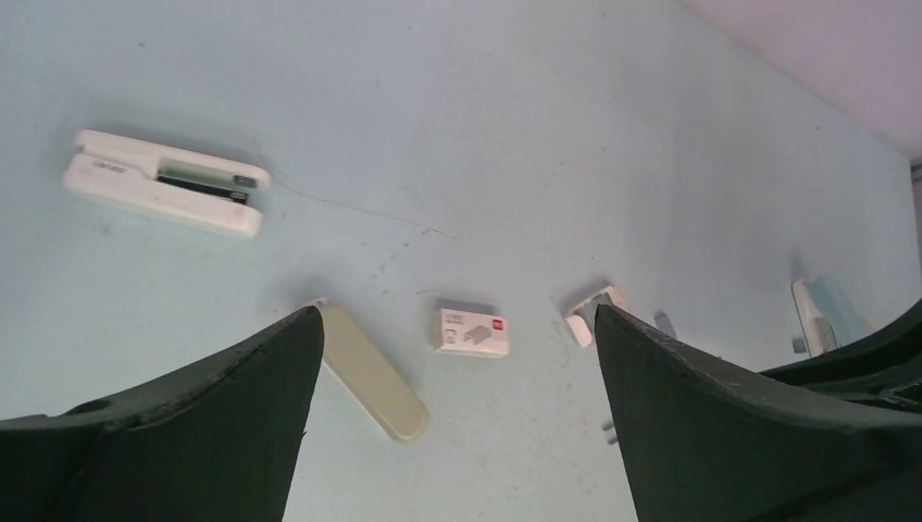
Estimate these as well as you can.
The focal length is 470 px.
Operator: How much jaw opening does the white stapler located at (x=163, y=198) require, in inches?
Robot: 1.7 inches
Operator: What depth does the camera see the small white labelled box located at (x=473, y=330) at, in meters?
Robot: 0.345 meters
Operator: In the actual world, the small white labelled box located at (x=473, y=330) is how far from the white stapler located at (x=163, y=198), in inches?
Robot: 8.5 inches
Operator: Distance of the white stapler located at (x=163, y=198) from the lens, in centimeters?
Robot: 27.4 centimeters
